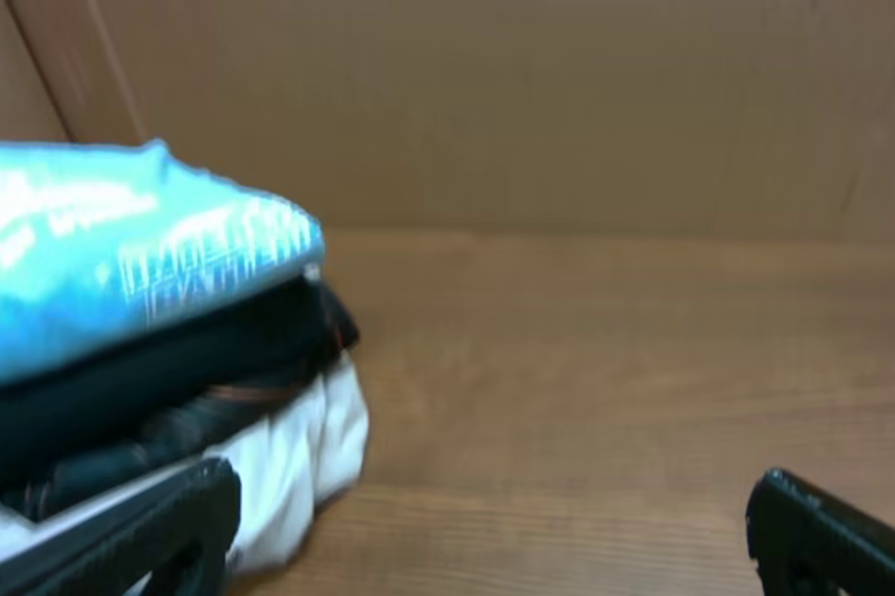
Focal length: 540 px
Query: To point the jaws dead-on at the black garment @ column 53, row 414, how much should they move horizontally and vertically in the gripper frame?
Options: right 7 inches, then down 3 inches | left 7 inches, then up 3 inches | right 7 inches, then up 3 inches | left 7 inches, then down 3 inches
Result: left 7 inches, then down 3 inches
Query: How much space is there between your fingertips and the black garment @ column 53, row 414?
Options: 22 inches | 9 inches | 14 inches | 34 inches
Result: 9 inches
